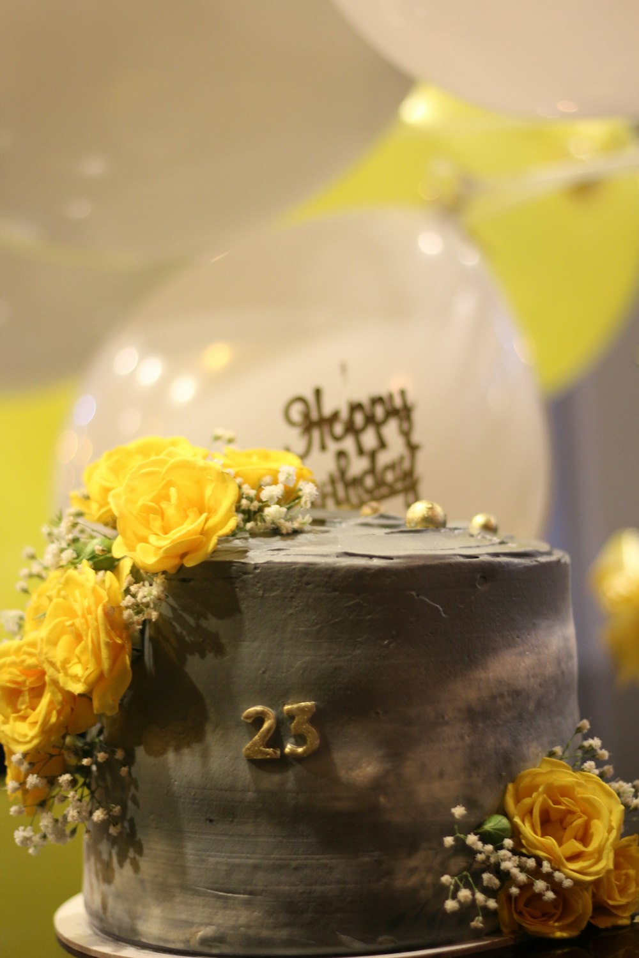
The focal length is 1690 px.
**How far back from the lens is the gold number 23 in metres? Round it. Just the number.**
0.57

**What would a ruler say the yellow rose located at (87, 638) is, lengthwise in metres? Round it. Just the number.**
0.05

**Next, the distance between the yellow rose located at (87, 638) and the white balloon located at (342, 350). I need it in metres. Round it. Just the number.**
0.32

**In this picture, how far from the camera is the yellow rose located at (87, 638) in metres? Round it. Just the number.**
0.58

